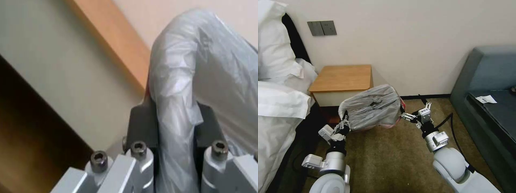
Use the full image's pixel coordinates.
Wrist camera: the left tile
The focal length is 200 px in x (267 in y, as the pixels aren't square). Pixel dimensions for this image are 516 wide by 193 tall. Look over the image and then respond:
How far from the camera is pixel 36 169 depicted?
573mm

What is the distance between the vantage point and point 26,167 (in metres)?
0.560

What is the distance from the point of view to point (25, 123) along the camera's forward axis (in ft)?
2.086

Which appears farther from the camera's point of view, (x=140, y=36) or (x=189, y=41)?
(x=140, y=36)

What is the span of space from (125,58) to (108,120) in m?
0.103

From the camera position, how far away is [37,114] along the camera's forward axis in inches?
27.33

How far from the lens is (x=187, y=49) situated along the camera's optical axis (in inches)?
4.13

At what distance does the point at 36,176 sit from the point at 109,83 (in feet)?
1.075

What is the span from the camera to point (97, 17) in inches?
15.77

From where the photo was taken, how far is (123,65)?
365 mm

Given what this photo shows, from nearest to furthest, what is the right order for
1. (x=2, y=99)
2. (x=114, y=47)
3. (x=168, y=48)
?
(x=168, y=48)
(x=114, y=47)
(x=2, y=99)

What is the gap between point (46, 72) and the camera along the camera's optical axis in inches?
15.60

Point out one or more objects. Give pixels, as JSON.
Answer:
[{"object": "film", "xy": [240, 86]}]

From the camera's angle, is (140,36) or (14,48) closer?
(14,48)

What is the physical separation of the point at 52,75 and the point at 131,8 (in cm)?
35.9

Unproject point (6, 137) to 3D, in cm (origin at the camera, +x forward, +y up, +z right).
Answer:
(56.6, -8.3, -32.5)

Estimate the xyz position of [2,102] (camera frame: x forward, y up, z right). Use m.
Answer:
(0.618, -0.013, -0.365)

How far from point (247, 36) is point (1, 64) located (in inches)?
32.73
